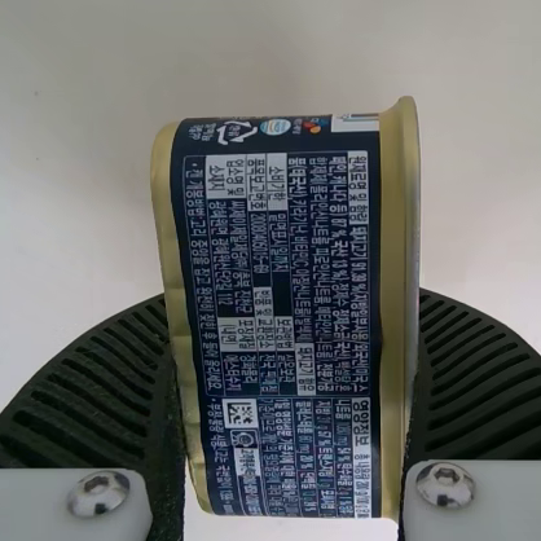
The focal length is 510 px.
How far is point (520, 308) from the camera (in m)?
0.207
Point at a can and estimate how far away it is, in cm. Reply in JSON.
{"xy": [287, 215], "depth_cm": 8.7}
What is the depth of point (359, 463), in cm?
10.0
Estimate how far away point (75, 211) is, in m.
0.186
